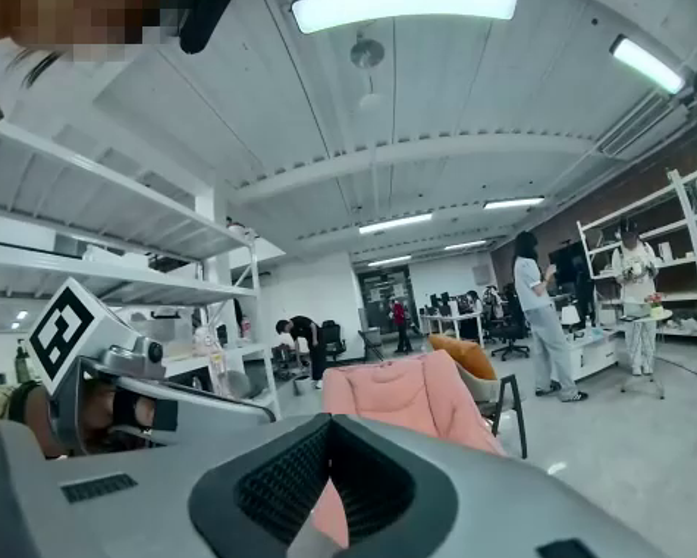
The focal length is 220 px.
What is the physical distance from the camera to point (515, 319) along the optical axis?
3467 millimetres

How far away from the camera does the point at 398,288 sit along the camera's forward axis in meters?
5.29

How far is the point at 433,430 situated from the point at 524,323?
3.66 metres

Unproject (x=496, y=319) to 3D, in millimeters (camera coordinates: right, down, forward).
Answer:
(3041, 765, 4054)

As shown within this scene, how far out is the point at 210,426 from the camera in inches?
3.83

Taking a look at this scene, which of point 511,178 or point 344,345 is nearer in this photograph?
point 511,178

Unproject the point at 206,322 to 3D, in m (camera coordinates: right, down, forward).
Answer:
(-1.248, 0.362, 1.697)

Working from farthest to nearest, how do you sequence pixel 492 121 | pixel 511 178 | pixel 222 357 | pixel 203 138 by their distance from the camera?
pixel 511 178
pixel 492 121
pixel 203 138
pixel 222 357

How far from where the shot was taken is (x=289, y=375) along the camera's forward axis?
339.9cm

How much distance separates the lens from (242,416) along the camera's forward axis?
0.11 m

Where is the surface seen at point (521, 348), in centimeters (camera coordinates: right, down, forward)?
(286.0, 107.1, 303.5)

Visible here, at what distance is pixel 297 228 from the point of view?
402.2 cm

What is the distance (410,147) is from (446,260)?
364.1 centimetres

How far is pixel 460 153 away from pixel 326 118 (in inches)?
61.94

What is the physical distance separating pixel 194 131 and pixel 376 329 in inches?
186.98

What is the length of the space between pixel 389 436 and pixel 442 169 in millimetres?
3564

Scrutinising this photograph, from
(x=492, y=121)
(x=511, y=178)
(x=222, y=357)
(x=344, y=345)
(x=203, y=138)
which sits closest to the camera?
(x=222, y=357)

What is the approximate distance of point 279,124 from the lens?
70.38 inches

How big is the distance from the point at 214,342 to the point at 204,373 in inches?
24.83

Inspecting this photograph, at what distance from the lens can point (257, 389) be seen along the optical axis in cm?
156.0

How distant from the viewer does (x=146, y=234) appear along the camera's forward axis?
111.2cm

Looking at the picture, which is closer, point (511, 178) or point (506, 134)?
point (506, 134)

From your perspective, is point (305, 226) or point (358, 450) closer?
point (358, 450)
